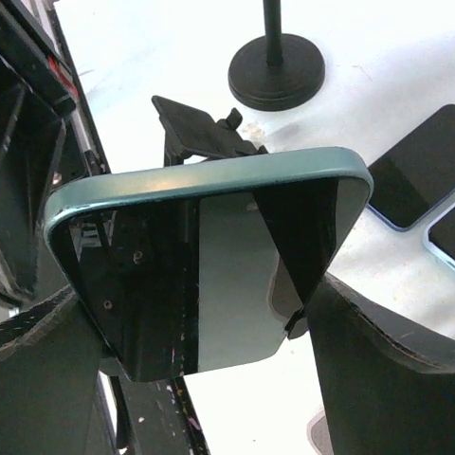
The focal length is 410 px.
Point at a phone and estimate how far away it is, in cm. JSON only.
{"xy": [441, 154], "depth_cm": 39.1}
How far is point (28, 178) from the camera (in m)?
0.149
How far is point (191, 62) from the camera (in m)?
0.521
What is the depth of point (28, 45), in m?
0.147
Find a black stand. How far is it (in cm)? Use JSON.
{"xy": [277, 71], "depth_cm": 46.6}
